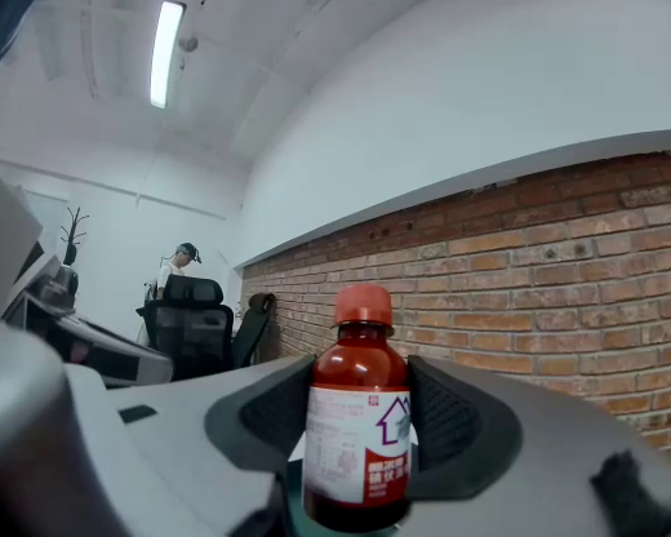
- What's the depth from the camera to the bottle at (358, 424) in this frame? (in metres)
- 0.072 metres
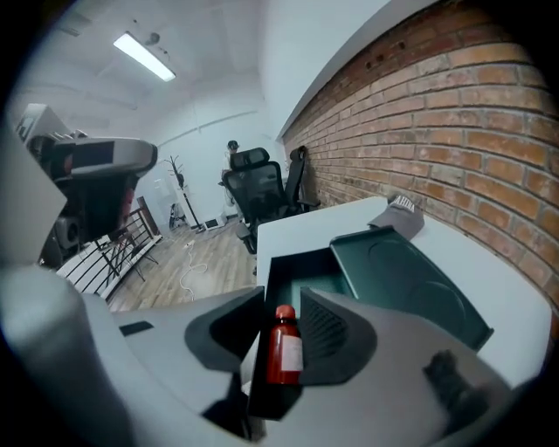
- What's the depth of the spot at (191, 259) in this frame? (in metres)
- 1.938 metres
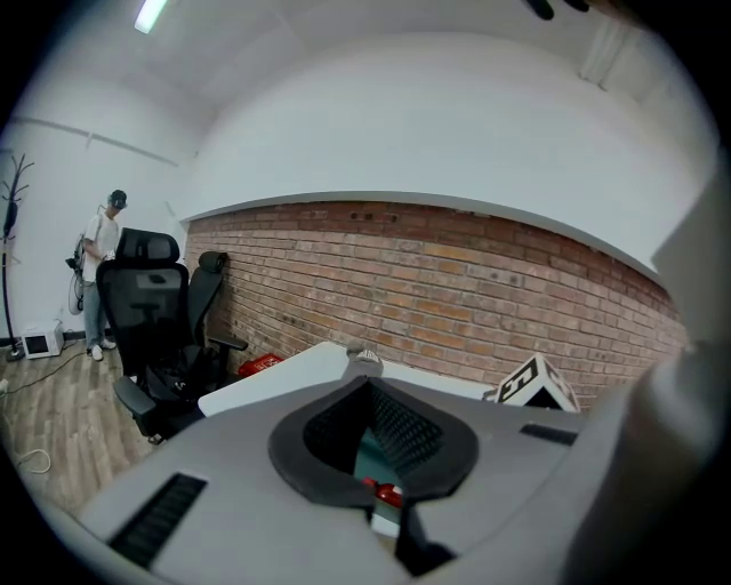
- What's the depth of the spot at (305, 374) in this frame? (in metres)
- 0.527 metres
